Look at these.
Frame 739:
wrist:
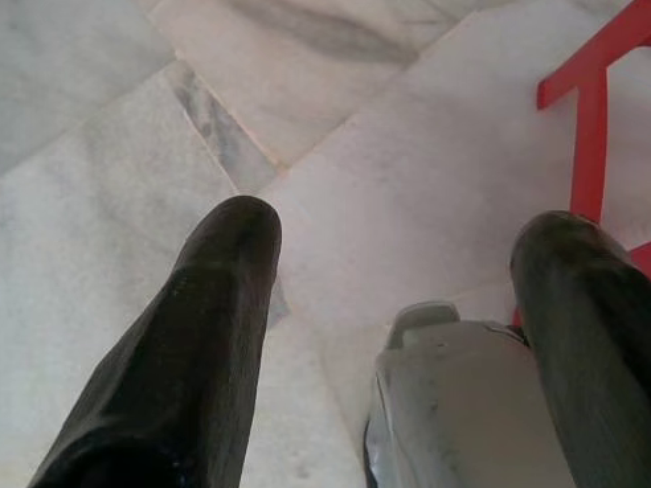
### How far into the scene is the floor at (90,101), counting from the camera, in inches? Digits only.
25.6

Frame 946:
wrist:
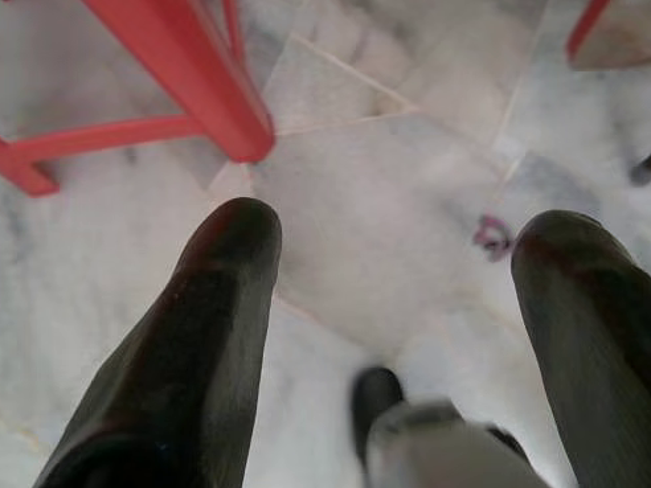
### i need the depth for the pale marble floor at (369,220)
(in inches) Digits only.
27.4

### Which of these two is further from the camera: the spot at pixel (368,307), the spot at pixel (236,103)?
spot at pixel (368,307)

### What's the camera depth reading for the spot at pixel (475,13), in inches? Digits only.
28.6

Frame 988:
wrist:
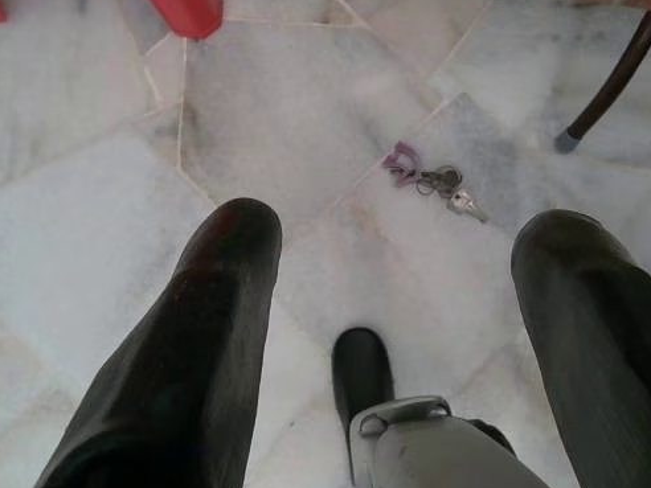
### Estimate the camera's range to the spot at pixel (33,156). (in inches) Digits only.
28.4

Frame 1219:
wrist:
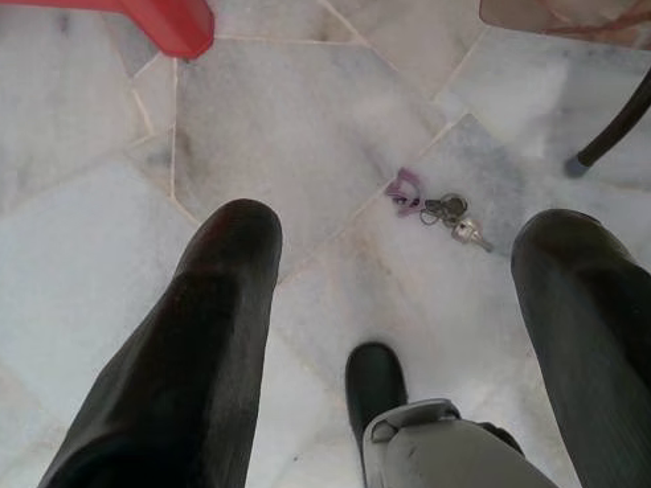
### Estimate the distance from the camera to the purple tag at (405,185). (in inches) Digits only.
26.3

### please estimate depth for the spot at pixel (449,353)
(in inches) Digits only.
25.8

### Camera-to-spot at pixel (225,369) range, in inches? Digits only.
2.5

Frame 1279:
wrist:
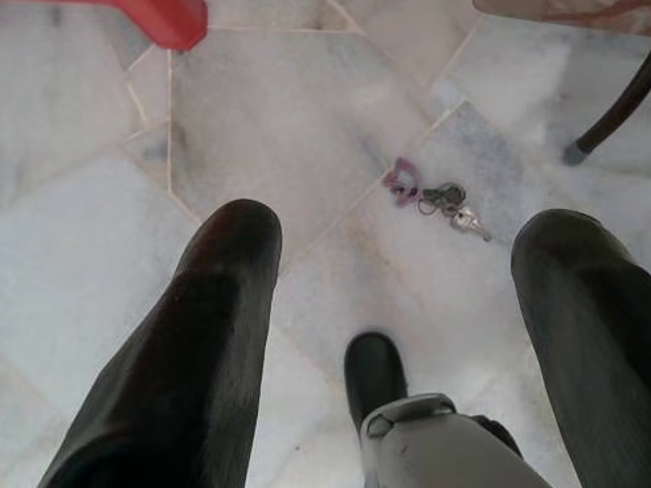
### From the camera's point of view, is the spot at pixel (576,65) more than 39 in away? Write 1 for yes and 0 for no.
0

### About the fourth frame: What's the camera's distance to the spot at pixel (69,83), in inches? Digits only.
27.5

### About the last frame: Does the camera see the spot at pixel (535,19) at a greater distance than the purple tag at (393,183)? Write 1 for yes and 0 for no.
0

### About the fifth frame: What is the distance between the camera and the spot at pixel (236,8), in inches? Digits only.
26.8

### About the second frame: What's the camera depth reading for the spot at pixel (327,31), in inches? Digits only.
29.0

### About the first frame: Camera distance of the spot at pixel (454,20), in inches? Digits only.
25.8

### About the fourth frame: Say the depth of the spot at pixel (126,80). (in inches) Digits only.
27.3

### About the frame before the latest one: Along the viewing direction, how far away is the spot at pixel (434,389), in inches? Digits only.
25.8

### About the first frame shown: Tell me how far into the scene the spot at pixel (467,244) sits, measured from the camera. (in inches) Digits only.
23.3

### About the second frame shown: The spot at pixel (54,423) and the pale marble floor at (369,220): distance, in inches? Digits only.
18.3

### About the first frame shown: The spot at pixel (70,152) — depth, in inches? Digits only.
25.1

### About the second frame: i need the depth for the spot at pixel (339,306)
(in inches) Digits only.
26.9

